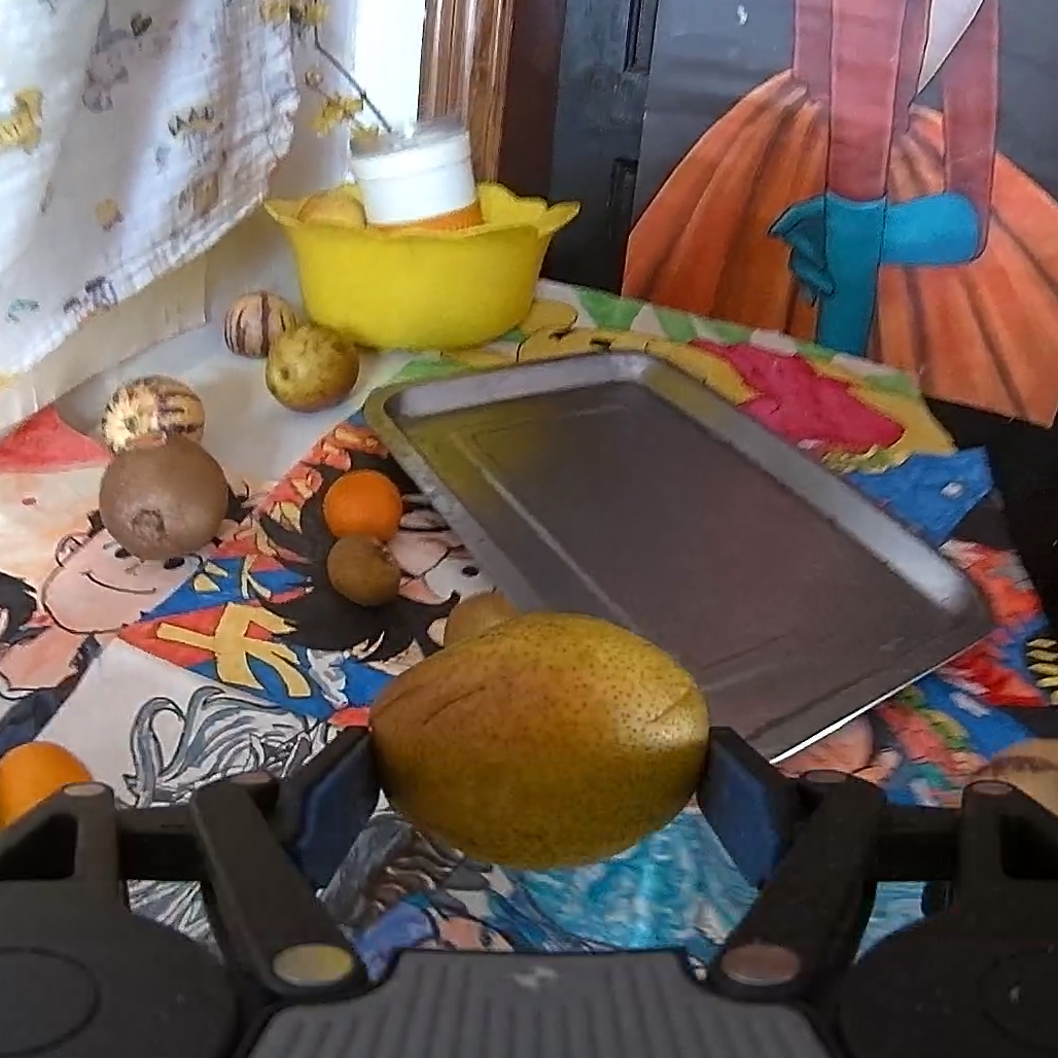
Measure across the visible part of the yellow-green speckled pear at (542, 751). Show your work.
True span: about 4.8 cm
Opposite edges: (526, 614), (556, 869)
Apparent span = sqrt((556 - 526)^2 + (869 - 614)^2) = 257 px
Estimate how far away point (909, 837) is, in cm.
8.9
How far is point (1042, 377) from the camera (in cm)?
80.0
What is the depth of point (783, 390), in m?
0.526
